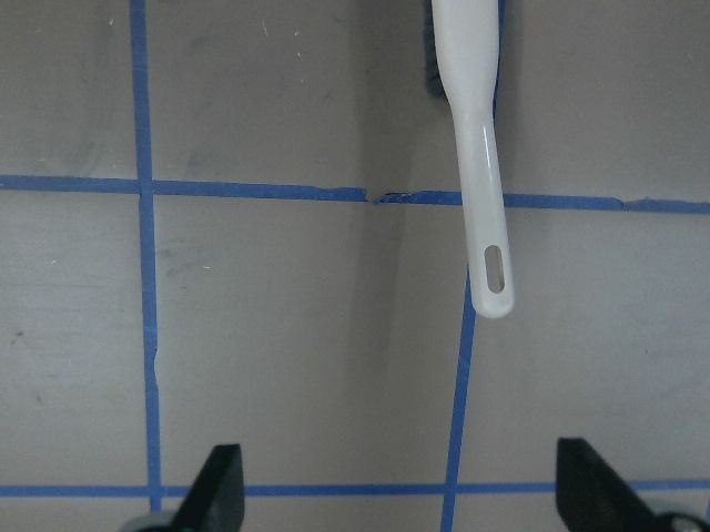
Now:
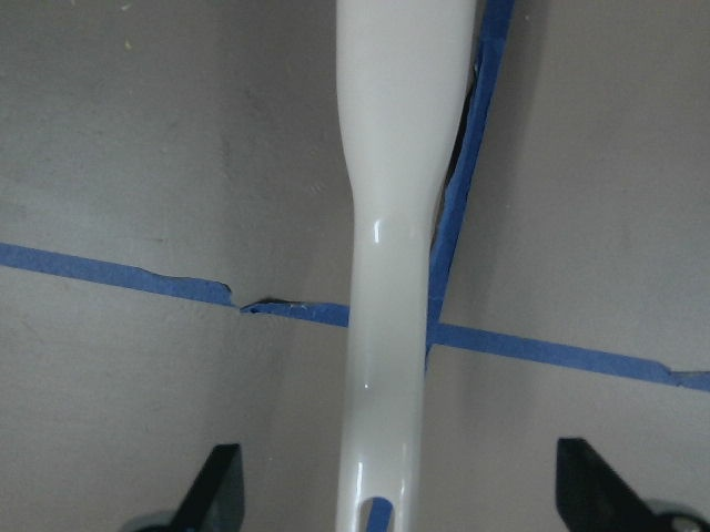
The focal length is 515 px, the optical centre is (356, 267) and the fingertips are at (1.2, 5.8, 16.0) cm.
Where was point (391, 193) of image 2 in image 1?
[472, 100]
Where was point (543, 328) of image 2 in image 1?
[547, 187]
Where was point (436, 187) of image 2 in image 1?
[491, 95]
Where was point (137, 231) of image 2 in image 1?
[309, 164]
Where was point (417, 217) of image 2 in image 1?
[486, 110]
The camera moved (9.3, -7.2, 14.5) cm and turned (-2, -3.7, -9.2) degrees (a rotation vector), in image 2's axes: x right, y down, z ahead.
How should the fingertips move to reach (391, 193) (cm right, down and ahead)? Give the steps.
Match in image 1: (472, 100)
Lens distortion: small
Corrected for the turn = (472, 100) rotated by (2, 3.7, 9.2) degrees = (537, 101)
Parallax in x = 537 - 391 = 146 px
Pixels from centre = 537 - 356 = 181 px
Depth = (focal length * move right - pixels from centre * move ahead) / parallax = (515 * 9.3 - 181 * 14.5) / 146 = (4789.5 - 2624.5) / 146 = 2165 / 146 = 14.8 cm
Right of the camera = (x - centre x) * depth / focal length = (391 - 356) * 14.8 / 515 = 1.0 cm
Down from the camera = (y - centre y) * depth / focal length = (193 - 267) * 14.8 / 515 = -2.1 cm
From the fingertips = (right, down, depth) - fingertips = (1.0, -2.1, 14.8) - (1.2, 5.8, 16.0) = (-0.2, -7.9, -1.2) cm
Would closing now pinch that exact spot? no
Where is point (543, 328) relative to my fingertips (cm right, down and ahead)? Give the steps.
Match in image 1: (547, 187)
Lens distortion: small
Corrected for the turn = (547, 187) rotated by (2, 3.7, 9.2) degrees = (599, 202)
Parallax in y = 202 - 328 = -126 px
Pixels from centre = 202 - 267 = -65 px
Depth = (focal length * move down - pixels from centre * move ahead) / parallax = (515 * (-7.2) - (-65) * 14.5) / (-126) = (-3708 - (-942.5)) / (-126) = -2765.5 / (-126) = 21.9 cm
Right of the camera = (x - centre x) * depth / focal length = (543 - 356) * 21.9 / 515 = 8.0 cm
Down from the camera = (y - centre y) * depth / focal length = (328 - 267) * 21.9 / 515 = 2.6 cm
From the fingertips = (right, down, depth) - fingertips = (8.0, 2.6, 21.9) - (1.2, 5.8, 16.0) = (6.8, -3.2, 5.9) cm
Would closing now pinch that exact spot? no
